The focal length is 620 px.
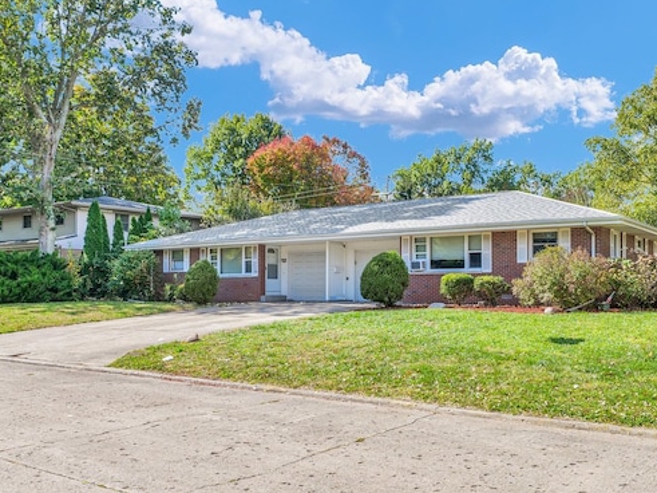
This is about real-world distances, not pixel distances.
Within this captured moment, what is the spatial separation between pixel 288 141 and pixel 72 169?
18529 mm

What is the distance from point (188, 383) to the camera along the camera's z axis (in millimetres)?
9433

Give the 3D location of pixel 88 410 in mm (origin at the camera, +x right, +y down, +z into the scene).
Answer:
(-2814, 1927, 7504)

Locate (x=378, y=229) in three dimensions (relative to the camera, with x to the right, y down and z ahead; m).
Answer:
(1.75, -0.59, 21.95)

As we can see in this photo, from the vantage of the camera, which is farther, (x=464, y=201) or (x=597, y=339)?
(x=464, y=201)

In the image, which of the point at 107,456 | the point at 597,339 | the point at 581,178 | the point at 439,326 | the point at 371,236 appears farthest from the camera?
the point at 581,178

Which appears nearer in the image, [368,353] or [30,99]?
[368,353]

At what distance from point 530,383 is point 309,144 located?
40688mm

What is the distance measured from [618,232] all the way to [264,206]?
26.6 metres

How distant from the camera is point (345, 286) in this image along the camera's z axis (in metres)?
24.4

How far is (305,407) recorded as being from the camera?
24.6 feet

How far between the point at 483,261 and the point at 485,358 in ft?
37.9

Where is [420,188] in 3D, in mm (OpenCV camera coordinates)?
(7960, -5020, 53313)

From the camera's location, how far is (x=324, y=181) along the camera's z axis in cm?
4720

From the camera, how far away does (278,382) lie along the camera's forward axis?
9034mm

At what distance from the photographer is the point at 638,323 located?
11.9 m

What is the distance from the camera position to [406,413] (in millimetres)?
7082

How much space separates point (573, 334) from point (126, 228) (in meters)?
34.7

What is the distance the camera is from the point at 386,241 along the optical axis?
2349cm

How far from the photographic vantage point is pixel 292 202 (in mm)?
46210

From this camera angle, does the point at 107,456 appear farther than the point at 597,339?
No

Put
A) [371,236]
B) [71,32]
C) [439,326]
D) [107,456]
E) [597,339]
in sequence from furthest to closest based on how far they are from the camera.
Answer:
[71,32]
[371,236]
[439,326]
[597,339]
[107,456]

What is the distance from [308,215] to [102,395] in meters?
21.5
